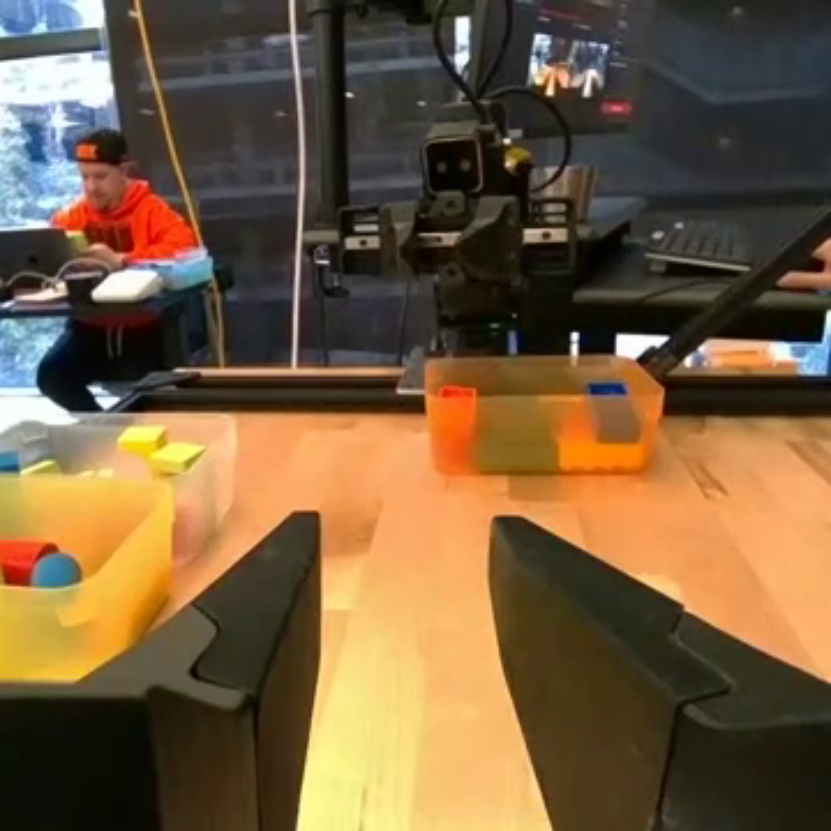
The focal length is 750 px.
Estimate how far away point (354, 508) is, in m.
0.561
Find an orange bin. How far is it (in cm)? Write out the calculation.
Location: (527, 414)
Edge pixels: (428, 414), (661, 414)
Size in the image = 661 - 428 = 233 px
Physical size ≈ 17.9 cm
Distance = focal length · physical size / size in the image = 750 · 17.9 / 233 = 57.6 cm
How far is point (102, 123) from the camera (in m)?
3.447
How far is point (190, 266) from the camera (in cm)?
237.1
